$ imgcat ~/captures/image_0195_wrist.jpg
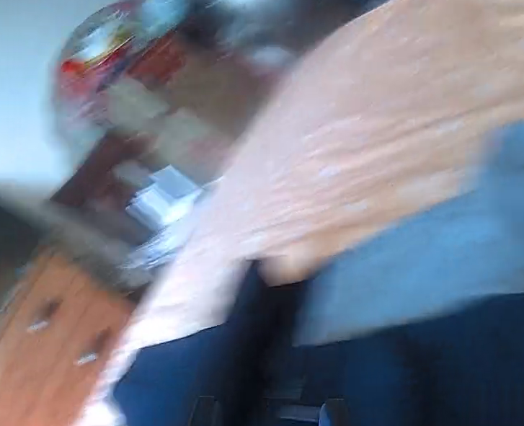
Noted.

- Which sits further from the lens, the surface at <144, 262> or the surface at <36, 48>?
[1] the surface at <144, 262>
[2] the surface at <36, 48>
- 2
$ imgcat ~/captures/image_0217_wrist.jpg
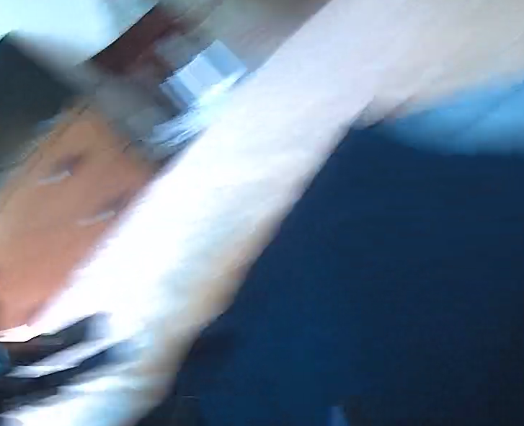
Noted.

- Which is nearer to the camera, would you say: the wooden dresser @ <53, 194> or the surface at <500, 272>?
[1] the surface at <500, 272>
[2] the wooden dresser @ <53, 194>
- 1
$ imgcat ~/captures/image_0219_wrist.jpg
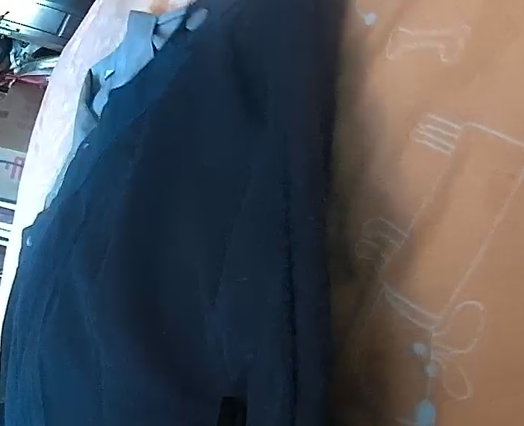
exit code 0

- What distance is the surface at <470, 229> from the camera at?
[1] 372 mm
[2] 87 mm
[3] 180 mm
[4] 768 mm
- 2
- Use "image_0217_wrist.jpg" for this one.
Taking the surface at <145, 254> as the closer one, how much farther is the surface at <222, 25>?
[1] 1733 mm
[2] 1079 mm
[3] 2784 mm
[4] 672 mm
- 2
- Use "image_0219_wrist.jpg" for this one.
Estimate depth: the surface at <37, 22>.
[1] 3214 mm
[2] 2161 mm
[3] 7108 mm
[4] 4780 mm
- 2
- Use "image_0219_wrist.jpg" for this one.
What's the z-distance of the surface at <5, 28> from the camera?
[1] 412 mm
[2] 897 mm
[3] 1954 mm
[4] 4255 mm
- 3
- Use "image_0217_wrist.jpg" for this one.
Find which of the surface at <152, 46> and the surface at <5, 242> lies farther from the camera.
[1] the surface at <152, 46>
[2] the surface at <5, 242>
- 1
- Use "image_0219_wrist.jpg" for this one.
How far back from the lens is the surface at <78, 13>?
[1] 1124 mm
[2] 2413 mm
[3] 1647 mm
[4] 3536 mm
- 2
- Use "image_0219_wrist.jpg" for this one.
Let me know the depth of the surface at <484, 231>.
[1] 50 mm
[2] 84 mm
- 2
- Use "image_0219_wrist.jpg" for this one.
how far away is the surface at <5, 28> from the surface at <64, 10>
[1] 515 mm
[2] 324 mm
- 1
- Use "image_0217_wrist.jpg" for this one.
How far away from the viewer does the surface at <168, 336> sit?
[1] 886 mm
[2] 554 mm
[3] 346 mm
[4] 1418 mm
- 3
